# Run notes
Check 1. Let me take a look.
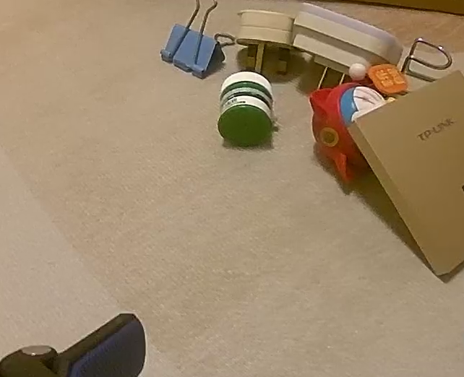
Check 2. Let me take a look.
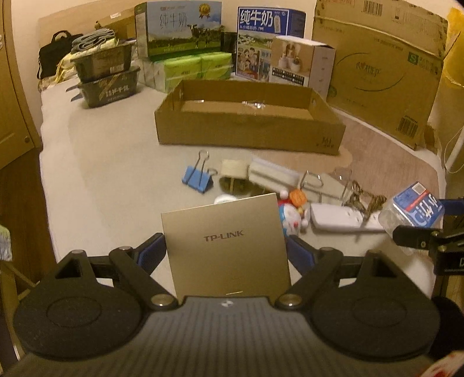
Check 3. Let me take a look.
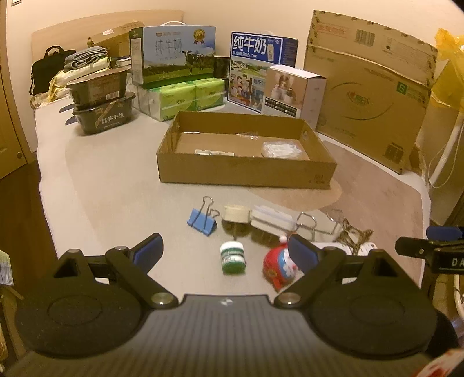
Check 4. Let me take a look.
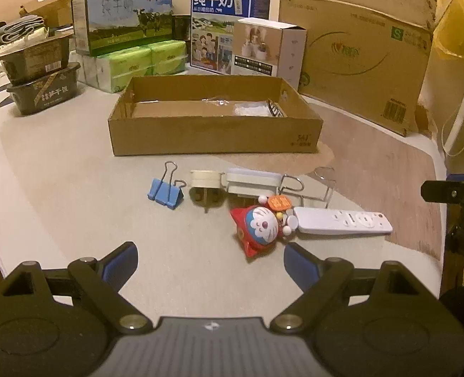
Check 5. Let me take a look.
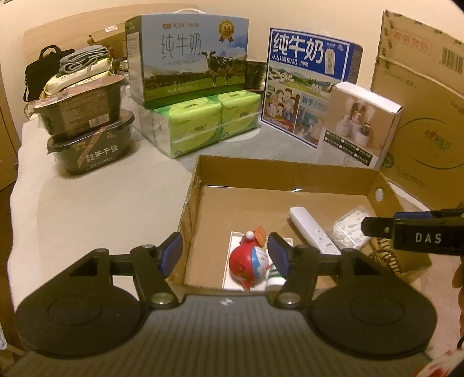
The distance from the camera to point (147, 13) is 1067mm.
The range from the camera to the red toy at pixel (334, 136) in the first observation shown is 274mm.
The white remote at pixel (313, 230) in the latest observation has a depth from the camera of 278mm.
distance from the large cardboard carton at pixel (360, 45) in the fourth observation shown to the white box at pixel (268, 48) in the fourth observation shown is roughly 224mm
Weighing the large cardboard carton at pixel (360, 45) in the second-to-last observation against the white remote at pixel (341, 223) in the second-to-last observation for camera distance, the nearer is the white remote.
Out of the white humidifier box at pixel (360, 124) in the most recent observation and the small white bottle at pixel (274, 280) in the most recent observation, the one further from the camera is the white humidifier box.
